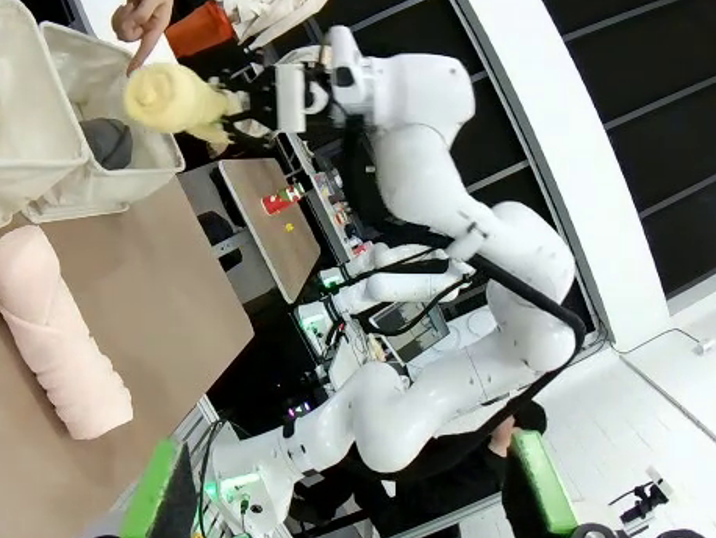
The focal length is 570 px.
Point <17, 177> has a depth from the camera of 43 centimetres.
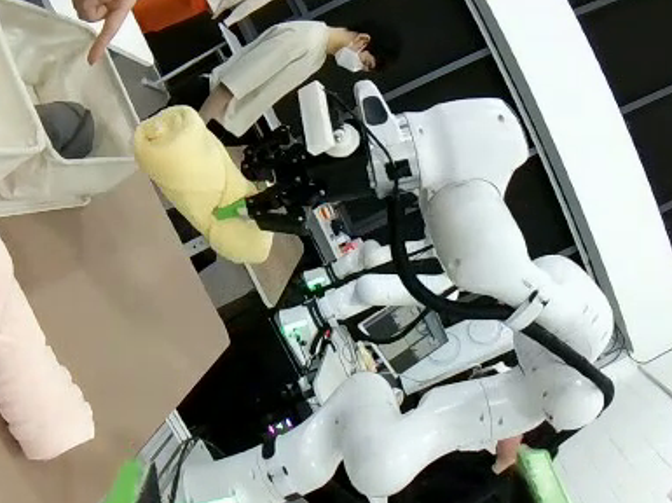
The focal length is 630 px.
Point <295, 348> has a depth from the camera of 207 centimetres.
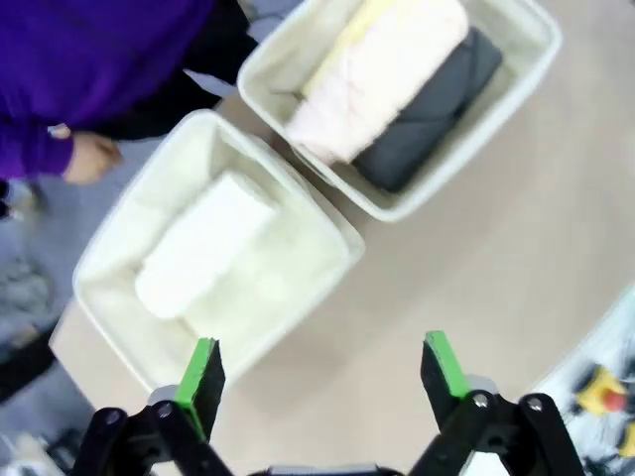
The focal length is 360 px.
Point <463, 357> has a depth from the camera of 43 centimetres.
